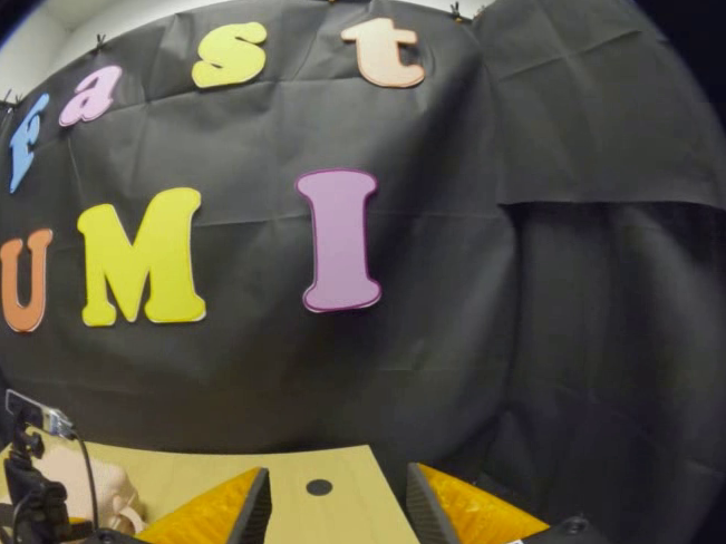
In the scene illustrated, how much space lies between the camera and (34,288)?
62.2 cm

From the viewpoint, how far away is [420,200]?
831 mm

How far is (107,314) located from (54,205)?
35.7cm

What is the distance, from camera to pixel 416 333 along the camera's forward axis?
2.697 feet

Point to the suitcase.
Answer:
[95, 486]

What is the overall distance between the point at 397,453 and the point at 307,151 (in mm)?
841

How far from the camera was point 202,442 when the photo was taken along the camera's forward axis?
2.333 ft

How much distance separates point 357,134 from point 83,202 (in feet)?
2.173

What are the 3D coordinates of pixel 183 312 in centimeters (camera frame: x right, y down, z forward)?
(-38.2, 8.6, 71.3)

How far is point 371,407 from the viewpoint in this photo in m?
0.793

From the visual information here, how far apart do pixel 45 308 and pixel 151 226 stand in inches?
14.44

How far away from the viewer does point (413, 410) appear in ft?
2.676

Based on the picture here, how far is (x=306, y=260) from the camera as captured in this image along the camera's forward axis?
75.9 centimetres

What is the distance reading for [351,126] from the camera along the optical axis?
0.794 meters

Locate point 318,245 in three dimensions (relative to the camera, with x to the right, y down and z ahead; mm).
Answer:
(-91, -65, 761)
